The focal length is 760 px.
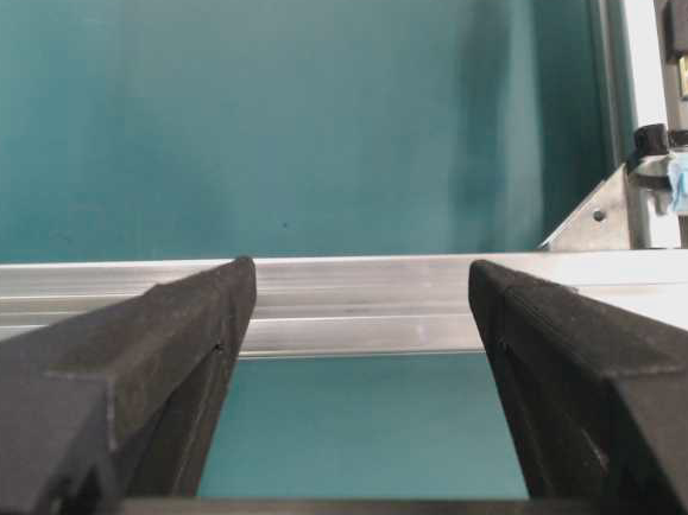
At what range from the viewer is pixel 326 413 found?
9.99 inches

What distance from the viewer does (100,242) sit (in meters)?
0.26

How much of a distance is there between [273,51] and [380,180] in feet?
0.20

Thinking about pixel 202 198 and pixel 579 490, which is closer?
pixel 579 490

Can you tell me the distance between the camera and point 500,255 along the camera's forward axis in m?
0.23

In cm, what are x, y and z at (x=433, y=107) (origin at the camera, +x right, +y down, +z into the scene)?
(3.2, -5.4, 27.3)

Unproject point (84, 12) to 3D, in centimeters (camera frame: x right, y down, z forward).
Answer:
(-9.5, -9.0, 27.4)

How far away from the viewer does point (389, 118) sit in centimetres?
27.2

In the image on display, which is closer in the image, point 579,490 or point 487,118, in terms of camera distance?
point 579,490

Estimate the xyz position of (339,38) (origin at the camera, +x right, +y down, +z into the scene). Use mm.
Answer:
(-2, -80, 276)

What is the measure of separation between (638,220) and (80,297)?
0.582 ft

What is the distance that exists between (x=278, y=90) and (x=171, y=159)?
1.79 inches

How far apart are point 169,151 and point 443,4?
0.376 feet

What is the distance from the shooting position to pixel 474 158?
27.0 cm

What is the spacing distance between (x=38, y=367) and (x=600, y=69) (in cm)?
23.5

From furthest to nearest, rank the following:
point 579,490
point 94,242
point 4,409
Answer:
point 94,242 → point 579,490 → point 4,409

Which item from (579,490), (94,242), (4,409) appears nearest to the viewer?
(4,409)

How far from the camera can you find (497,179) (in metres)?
0.27

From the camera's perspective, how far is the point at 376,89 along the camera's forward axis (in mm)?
273

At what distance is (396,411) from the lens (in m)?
0.26

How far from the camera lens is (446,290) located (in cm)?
23.6

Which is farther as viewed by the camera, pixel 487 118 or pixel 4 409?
pixel 487 118

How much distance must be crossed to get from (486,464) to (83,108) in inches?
7.35
